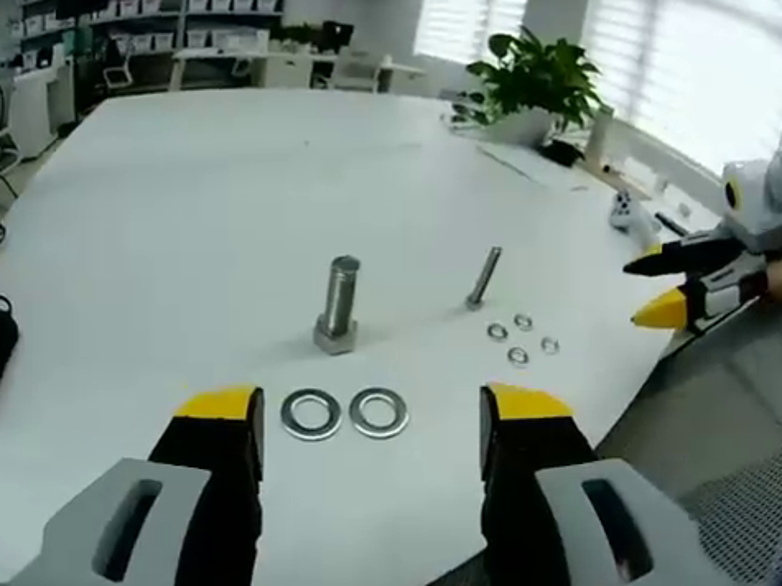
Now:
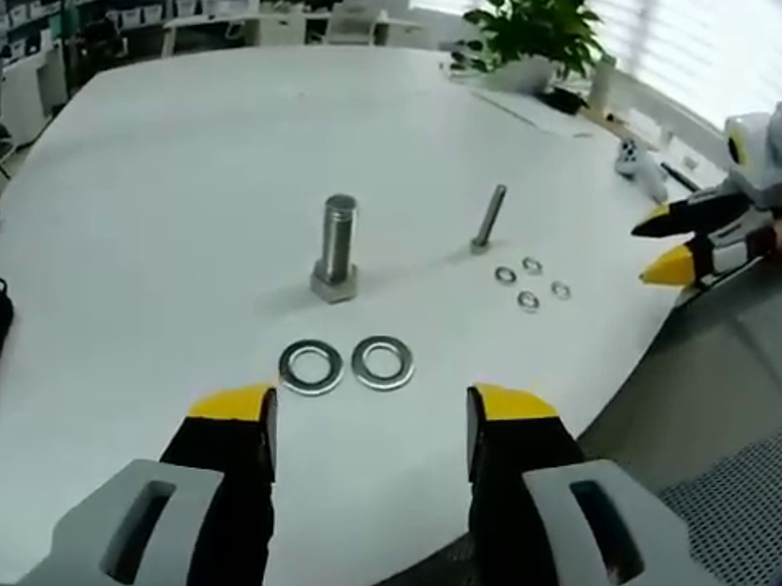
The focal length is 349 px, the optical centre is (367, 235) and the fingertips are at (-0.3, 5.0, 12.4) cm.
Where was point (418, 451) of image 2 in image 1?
[410, 492]
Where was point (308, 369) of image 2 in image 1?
[309, 416]
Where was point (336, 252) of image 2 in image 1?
[339, 309]
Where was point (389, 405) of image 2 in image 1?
[383, 452]
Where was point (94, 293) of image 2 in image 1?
[99, 325]
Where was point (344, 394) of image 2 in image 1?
[342, 440]
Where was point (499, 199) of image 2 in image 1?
[494, 260]
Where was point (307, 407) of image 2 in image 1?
[306, 451]
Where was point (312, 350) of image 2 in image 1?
[312, 399]
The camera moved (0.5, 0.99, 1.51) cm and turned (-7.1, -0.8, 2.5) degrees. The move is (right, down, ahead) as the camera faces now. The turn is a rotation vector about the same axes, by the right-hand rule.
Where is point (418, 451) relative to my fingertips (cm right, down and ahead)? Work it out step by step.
In image 1: (410, 492)
Lens distortion: too large to triangulate
Depth by eye ≈ 15.3 cm
Right of the camera ≈ 2.7 cm
Down from the camera ≈ 11.1 cm
From the fingertips = (right, down, depth) − fingertips = (2.7, 11.1, 15.3) − (-0.3, 5.0, 12.4) = (3.0, 6.1, 2.9) cm
Between the fingers? no
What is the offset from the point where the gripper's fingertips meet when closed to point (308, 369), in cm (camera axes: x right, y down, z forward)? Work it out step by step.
In image 1: (309, 416)
Lens distortion: too large to triangulate
Depth by eye ≈ 18.5 cm
Right of the camera ≈ -3.3 cm
Down from the camera ≈ 7.6 cm
From the fingertips = (right, down, depth) − fingertips = (-3.3, 7.6, 18.5) − (-0.3, 5.0, 12.4) = (-3.0, 2.6, 6.1) cm
Between the fingers? no
